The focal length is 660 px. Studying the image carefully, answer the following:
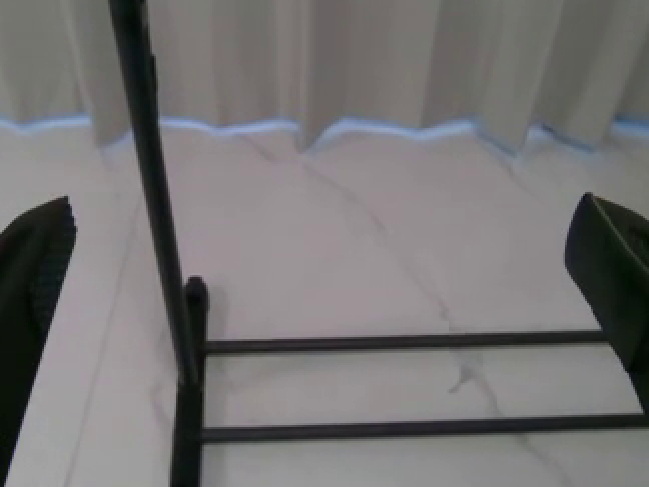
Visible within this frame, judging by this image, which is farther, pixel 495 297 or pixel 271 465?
pixel 495 297

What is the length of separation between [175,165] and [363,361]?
0.554m

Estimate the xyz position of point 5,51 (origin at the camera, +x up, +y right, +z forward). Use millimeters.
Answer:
(375, -623, 1203)

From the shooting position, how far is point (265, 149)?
4.355ft

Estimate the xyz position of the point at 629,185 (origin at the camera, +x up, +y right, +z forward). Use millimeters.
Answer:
(114, 594, 1313)

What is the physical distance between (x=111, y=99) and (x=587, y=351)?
3.136 ft

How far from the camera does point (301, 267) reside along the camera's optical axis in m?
1.100

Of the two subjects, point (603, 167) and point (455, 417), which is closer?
point (455, 417)

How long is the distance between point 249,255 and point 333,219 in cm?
17.8

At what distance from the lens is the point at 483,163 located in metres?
1.336

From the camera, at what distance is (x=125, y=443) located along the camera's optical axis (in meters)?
0.846

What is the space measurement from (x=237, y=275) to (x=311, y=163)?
33.6cm

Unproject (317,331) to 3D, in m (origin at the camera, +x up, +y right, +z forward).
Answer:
(-0.136, -0.012, 1.005)

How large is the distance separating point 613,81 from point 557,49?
0.132 meters

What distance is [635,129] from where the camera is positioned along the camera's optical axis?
1.414 meters

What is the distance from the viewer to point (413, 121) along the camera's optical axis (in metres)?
1.364

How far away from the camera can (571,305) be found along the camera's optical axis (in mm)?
1068

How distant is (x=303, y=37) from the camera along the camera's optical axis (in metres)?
1.161

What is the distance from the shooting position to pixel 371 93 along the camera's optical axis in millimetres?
1330

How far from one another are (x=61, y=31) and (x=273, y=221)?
1.798 ft

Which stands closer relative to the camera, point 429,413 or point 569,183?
point 429,413

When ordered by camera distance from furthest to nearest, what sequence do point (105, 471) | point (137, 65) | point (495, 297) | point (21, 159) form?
point (21, 159), point (495, 297), point (105, 471), point (137, 65)

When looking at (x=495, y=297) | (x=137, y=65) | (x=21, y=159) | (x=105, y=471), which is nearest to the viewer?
(x=137, y=65)
